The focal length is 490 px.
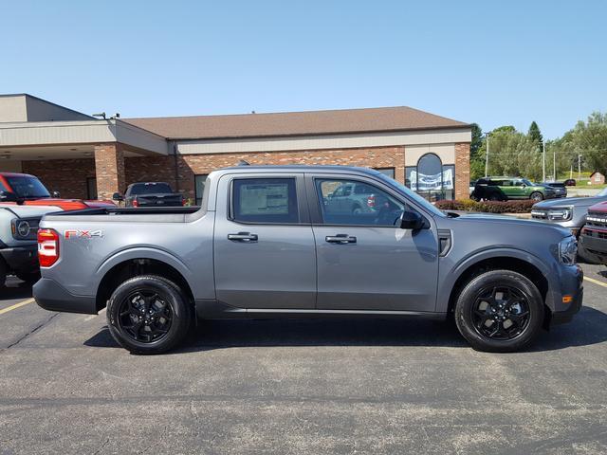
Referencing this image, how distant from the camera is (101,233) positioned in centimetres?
480

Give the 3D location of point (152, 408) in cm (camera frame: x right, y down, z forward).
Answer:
(-113, 135, 363)

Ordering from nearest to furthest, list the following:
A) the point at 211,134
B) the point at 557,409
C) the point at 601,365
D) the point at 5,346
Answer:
1. the point at 557,409
2. the point at 601,365
3. the point at 5,346
4. the point at 211,134

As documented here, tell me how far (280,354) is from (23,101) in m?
28.0

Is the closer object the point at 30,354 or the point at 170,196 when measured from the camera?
the point at 30,354

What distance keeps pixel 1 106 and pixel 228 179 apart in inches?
1091

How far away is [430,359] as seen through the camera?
4535 millimetres

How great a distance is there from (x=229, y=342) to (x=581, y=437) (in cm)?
330

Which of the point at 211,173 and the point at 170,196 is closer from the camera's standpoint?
the point at 211,173

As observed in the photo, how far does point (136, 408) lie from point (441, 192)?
2551 centimetres

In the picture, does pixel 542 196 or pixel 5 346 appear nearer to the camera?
pixel 5 346

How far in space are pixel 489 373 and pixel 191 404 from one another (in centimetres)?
251

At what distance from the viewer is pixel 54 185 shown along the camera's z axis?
30.1 metres

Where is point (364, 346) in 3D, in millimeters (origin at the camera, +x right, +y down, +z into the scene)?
(619, 1205, 4941)

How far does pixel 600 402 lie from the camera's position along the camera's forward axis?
3602 millimetres

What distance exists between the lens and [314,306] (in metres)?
4.71

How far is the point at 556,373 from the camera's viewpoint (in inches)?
164

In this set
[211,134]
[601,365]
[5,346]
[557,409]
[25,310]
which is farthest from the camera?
[211,134]

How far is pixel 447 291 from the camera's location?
4625 millimetres

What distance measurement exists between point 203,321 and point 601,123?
6392cm

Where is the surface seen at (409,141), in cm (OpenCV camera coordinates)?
(588, -477, 2716)

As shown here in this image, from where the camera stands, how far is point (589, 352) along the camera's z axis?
4.66m

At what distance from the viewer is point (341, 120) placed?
30.3 m
